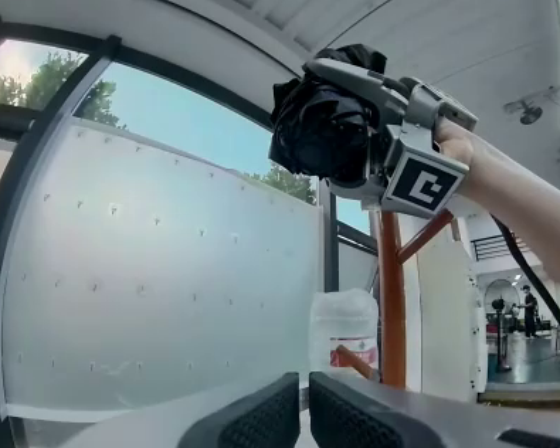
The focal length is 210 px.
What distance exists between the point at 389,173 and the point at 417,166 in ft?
0.092

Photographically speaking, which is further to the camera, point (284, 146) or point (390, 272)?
point (390, 272)

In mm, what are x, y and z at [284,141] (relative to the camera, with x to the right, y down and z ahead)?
(3, -75, 192)

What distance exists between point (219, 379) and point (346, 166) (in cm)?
104.4

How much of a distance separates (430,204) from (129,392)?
1.089m

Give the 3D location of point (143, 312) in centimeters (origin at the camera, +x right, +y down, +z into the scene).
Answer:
(-56.7, 33.5, 76.0)

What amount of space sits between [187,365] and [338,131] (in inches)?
39.86

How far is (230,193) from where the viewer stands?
118.9 cm

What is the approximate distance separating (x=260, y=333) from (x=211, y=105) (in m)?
1.392

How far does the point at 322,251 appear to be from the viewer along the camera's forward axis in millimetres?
1443

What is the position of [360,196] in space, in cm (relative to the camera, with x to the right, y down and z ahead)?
(8.1, -3.0, 21.0)

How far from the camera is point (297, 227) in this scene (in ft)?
4.608

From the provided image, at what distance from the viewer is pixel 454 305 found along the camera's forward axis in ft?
4.275

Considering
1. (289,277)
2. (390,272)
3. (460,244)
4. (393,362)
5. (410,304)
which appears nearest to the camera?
(393,362)

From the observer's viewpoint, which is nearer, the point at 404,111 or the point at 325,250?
the point at 404,111

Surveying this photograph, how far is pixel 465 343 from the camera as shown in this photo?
44.06 inches

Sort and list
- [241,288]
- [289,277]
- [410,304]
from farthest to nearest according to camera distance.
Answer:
[410,304], [289,277], [241,288]

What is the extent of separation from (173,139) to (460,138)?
1237 millimetres

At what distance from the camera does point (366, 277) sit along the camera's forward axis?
1848 mm

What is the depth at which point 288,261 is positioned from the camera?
127.7cm

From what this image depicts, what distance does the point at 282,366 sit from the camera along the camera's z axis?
1014 millimetres

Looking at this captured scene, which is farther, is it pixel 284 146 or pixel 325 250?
pixel 325 250

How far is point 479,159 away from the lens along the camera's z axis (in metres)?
0.143
